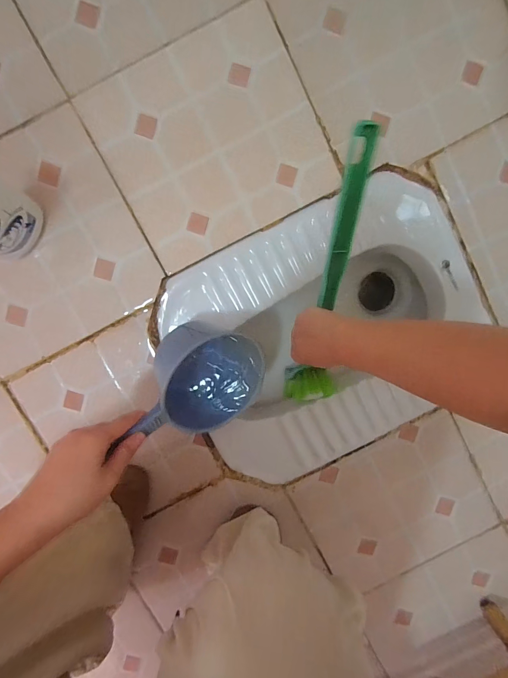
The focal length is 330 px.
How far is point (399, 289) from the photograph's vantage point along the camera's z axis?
679 mm

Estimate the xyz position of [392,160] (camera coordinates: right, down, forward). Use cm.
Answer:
(20.4, -26.3, 49.2)

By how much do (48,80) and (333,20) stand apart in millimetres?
401

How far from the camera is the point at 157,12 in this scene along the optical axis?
17.62 inches

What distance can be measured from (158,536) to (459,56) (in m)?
0.858

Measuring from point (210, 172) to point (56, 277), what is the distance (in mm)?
276

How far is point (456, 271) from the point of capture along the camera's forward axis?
522 millimetres

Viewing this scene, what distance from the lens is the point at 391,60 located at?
467 mm

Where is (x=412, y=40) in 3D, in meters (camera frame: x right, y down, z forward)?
(0.221, -0.415, 0.463)

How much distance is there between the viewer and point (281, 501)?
0.556 m

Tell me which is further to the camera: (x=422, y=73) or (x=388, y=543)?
(x=388, y=543)

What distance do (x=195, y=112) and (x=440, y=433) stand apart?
61.7 centimetres

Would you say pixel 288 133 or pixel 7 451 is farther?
pixel 7 451

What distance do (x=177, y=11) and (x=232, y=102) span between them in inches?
5.24

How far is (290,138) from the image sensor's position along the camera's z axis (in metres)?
0.477

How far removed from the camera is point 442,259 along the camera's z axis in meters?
0.521

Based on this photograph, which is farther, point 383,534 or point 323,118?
point 383,534

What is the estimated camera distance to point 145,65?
0.459 meters

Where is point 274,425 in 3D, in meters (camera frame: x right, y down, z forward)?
(0.034, 0.142, 0.548)

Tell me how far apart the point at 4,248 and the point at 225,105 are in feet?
1.178

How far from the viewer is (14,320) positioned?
50.1 centimetres
